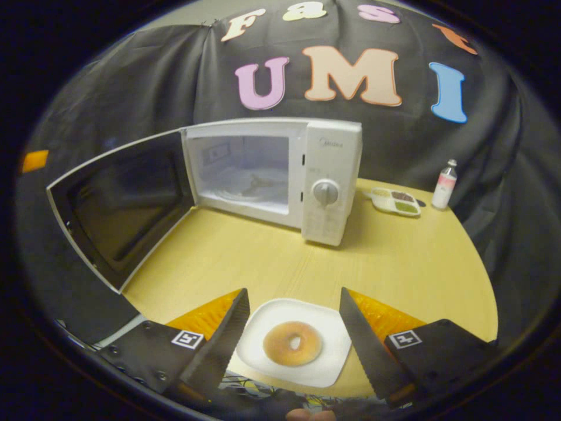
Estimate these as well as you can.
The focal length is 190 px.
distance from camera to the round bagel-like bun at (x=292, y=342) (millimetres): 188
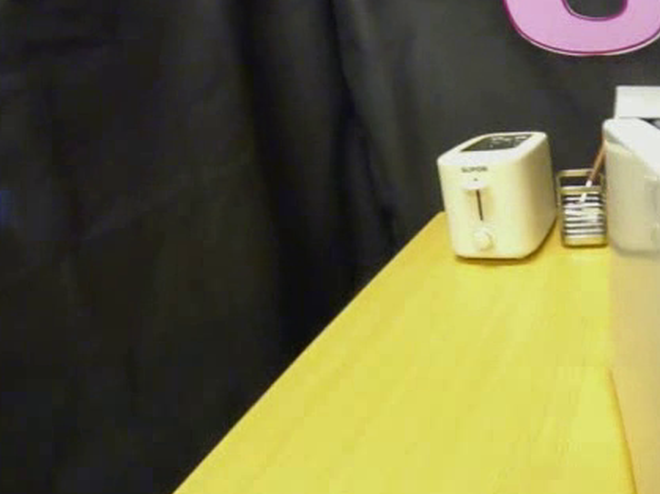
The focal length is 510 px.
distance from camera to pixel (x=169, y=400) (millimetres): 624
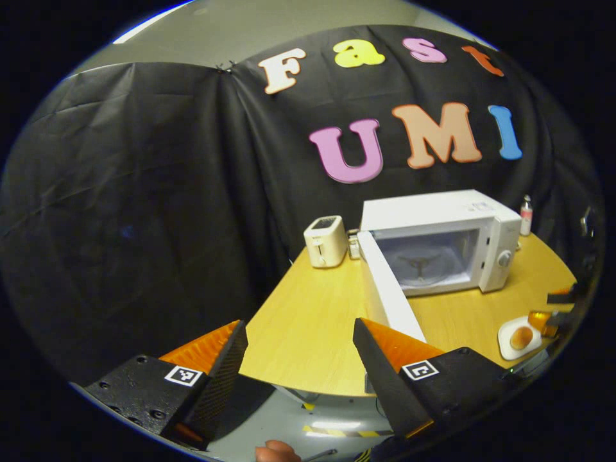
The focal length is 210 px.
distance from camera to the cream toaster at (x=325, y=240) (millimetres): 716
